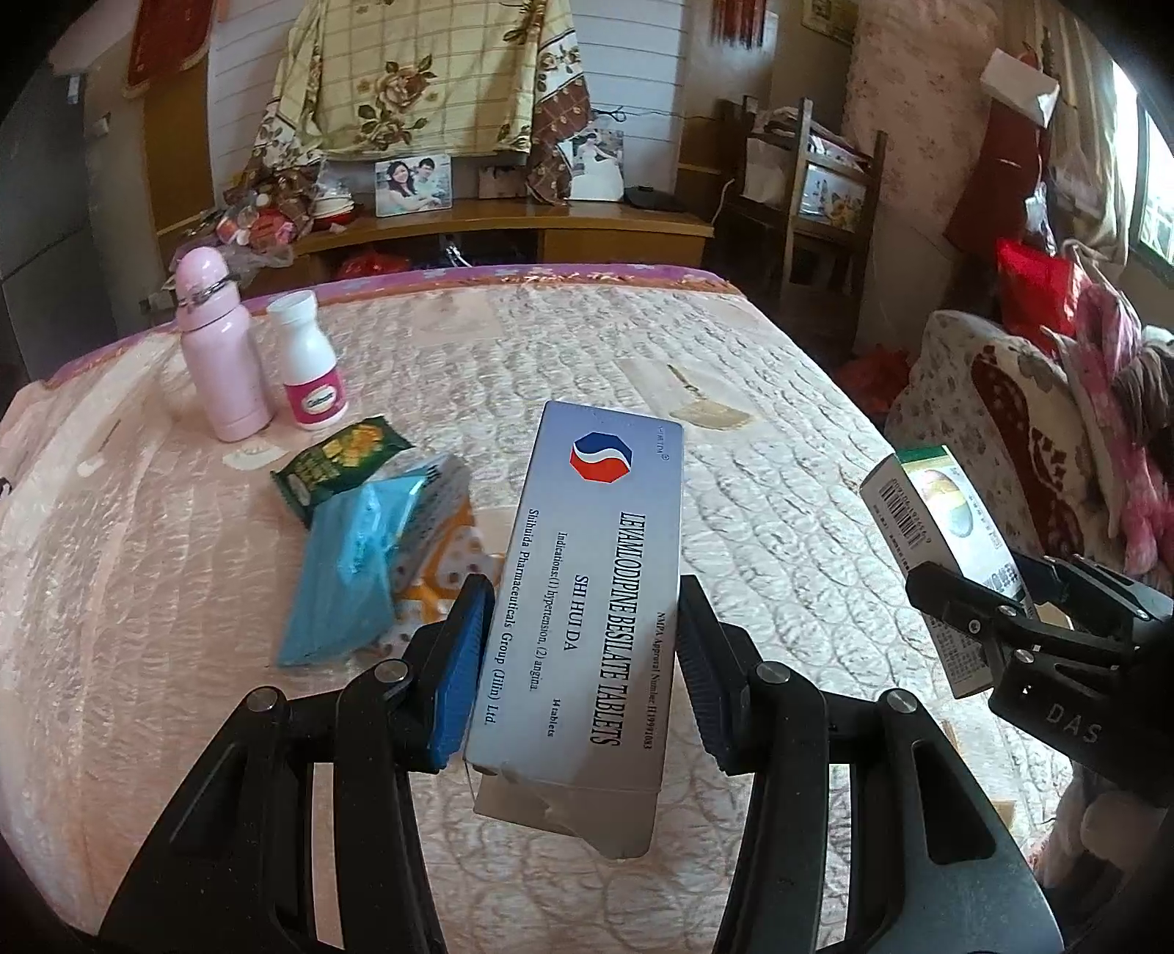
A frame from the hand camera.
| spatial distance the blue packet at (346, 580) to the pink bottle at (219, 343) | 24 centimetres |
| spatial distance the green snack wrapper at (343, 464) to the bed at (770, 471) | 30 centimetres |
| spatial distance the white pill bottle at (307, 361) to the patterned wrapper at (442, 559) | 21 centimetres |
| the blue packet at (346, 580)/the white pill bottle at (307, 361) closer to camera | the blue packet |
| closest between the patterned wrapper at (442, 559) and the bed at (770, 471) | the patterned wrapper |
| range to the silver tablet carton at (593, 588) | 11 centimetres |
